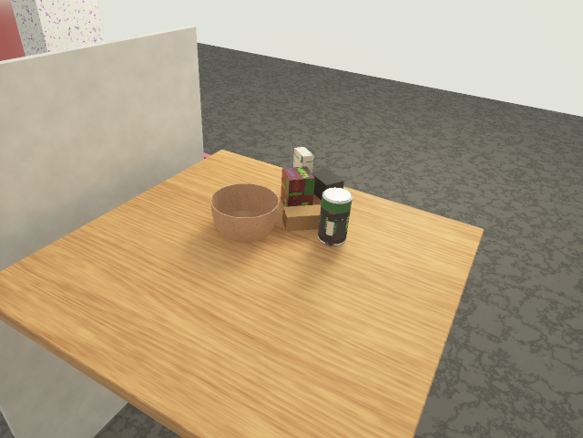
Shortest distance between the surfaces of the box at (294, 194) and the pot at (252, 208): 0.05 m
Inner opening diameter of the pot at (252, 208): 0.15 m
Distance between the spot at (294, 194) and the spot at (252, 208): 0.11 m
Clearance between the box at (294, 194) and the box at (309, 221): 0.03 m
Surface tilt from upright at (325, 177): 89°
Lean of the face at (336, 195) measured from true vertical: 89°
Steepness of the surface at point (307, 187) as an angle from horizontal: 90°
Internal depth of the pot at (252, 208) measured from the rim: 0.07 m
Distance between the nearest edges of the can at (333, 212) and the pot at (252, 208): 0.10 m
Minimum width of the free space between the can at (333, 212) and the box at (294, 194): 0.10 m
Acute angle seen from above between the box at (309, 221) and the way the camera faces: 77°
